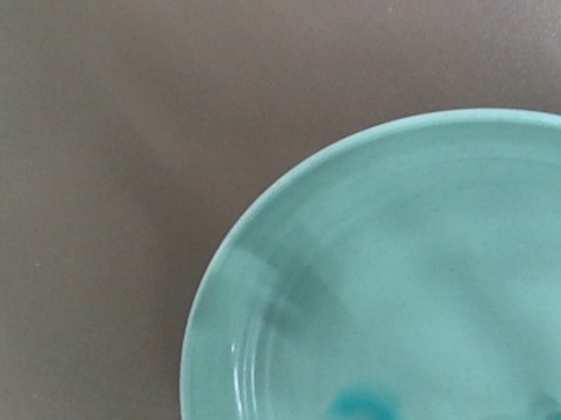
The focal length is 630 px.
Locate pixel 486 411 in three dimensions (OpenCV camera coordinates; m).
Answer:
(0.066, 0.065, 0.194)

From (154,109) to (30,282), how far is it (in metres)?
0.10

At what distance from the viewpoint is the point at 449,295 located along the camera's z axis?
193mm

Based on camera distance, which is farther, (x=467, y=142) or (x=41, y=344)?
(x=41, y=344)

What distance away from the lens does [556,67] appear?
17.4 cm

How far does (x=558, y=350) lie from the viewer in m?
0.18

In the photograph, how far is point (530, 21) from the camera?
0.574 feet

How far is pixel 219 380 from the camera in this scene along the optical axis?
0.22 meters

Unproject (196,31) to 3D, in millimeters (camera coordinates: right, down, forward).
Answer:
(-27, -60, 222)

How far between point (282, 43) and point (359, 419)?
12.8 centimetres

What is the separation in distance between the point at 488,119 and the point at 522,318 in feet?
0.21

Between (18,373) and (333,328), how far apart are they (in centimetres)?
15.1

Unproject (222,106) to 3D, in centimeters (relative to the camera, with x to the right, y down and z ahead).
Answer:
(-1.9, -3.5, 22.2)

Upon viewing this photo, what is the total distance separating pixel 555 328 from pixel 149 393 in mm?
160

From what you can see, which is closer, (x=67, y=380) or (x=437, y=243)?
(x=437, y=243)

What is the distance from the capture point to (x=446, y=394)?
0.20 metres

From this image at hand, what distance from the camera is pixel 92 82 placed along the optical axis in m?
0.24

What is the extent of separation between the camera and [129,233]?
248 millimetres

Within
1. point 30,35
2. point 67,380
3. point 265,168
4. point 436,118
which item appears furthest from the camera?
point 67,380

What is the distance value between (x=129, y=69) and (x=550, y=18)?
0.14 m

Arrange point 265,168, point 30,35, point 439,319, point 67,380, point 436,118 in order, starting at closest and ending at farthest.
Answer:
1. point 436,118
2. point 439,319
3. point 265,168
4. point 30,35
5. point 67,380

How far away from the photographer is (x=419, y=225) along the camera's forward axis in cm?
19.3
